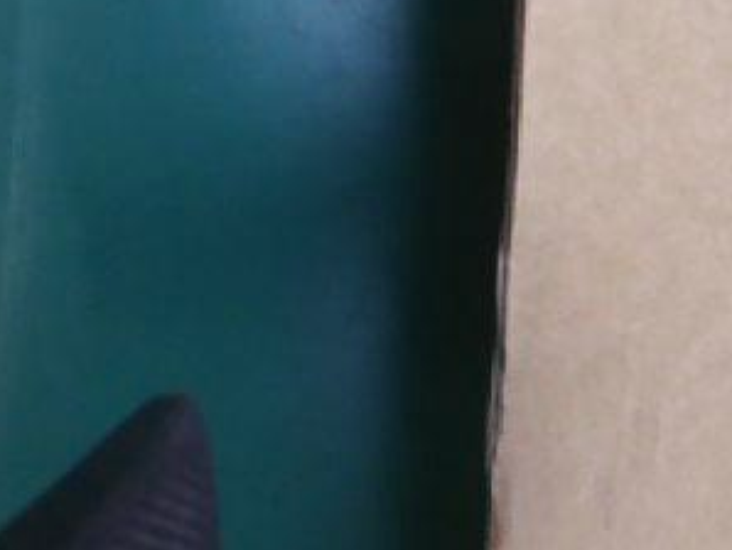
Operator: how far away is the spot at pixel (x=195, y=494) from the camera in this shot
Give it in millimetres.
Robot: 114mm
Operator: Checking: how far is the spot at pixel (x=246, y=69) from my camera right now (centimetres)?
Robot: 18.9cm
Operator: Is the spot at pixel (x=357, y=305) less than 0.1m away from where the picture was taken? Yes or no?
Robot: No
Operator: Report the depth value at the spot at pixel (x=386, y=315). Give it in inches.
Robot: 8.0in
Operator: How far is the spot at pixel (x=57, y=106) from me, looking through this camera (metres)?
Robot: 0.185m
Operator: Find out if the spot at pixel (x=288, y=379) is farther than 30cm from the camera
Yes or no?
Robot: No
